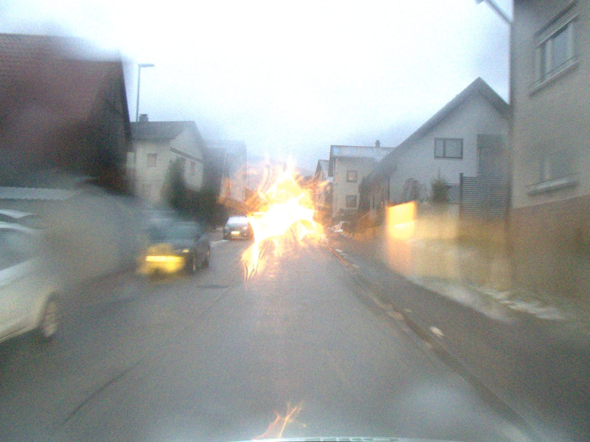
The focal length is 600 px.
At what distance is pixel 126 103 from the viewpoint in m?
25.6

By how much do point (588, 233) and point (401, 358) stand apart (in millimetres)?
7118

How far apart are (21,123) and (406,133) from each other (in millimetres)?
23430

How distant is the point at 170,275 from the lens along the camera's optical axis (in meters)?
15.8

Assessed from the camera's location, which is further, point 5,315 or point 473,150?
point 473,150

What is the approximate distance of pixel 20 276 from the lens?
6.67 meters

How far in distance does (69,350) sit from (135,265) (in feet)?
29.3

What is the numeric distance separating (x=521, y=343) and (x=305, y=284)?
7704 millimetres

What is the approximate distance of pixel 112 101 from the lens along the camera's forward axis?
2383cm

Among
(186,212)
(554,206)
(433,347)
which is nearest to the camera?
(433,347)

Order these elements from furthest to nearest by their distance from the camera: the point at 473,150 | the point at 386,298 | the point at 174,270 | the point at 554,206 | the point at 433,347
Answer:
the point at 473,150 > the point at 174,270 > the point at 554,206 > the point at 386,298 > the point at 433,347

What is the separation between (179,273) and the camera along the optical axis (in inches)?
624

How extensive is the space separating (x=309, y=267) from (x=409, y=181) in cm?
2078

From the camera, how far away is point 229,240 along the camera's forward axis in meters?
39.1

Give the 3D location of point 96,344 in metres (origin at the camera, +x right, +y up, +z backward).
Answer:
(-2.38, -1.41, -7.25)

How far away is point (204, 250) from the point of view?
1605cm

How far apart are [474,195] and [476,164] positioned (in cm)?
1803

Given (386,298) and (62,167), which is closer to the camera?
(386,298)

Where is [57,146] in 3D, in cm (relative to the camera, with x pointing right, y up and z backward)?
(-800, 239, -2044)

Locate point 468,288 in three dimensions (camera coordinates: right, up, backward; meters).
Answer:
(3.54, -1.33, -12.04)

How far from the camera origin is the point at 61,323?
7.83 m

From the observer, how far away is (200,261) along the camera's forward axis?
16.0 m

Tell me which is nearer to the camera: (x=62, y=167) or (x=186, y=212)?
(x=62, y=167)
